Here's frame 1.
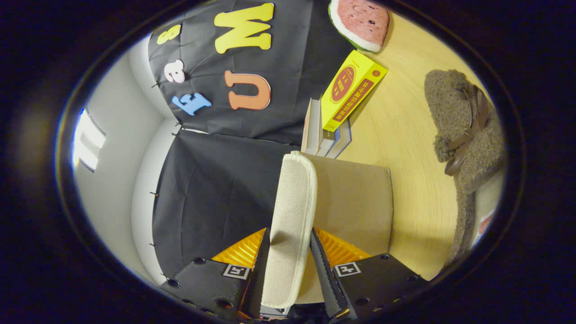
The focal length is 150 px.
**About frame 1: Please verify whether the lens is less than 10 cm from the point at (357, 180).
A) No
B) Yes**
A)

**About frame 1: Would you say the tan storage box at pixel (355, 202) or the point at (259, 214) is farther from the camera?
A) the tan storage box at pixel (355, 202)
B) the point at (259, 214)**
B)

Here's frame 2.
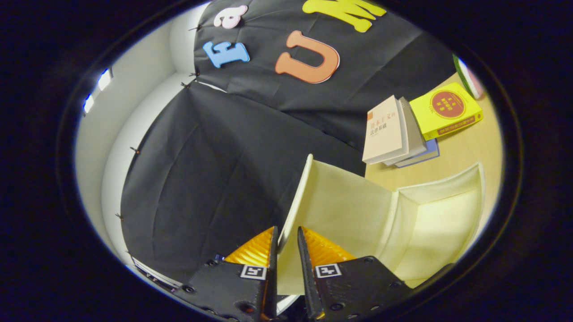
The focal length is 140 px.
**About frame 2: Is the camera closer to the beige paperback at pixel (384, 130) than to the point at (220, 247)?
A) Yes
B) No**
A)

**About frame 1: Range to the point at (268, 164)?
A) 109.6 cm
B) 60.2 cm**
A)

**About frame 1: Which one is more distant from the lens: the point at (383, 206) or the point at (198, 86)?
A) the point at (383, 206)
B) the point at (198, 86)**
B)

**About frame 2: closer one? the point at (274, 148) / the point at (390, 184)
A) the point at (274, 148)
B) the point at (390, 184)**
B)

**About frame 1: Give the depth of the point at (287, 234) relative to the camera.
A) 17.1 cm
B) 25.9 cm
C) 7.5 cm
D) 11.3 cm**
D)

